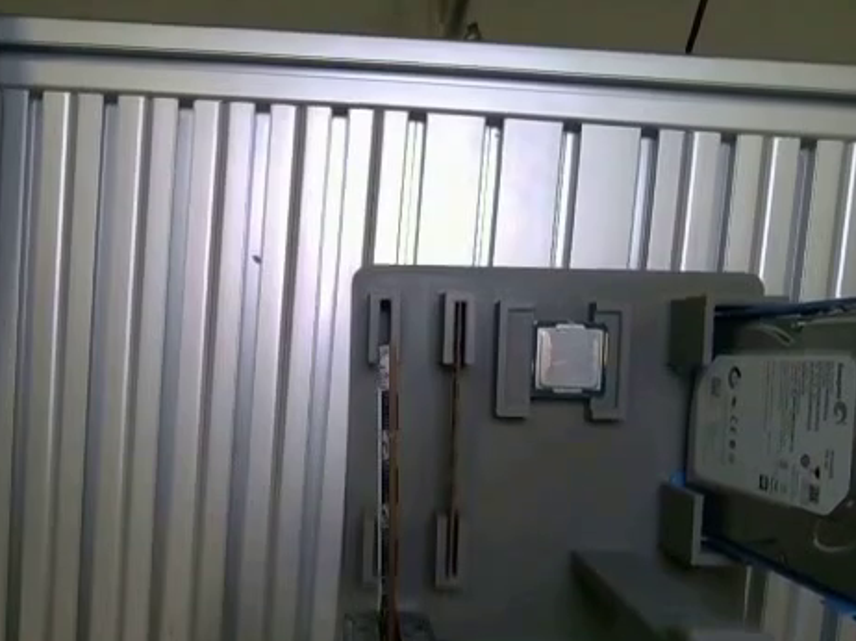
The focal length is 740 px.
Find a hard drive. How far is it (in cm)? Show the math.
Pixel: (805, 434)
Opposite edges: (805, 314), (805, 580)
Apparent size = 580 - 314 = 266 px
True size ~ 10.0 cm
Distance from the camera = focal length * true size / apparent size = 740 * 10.0 / 266 = 27.8 cm
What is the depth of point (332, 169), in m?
0.37
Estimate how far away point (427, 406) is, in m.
0.37
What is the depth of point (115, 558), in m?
0.39
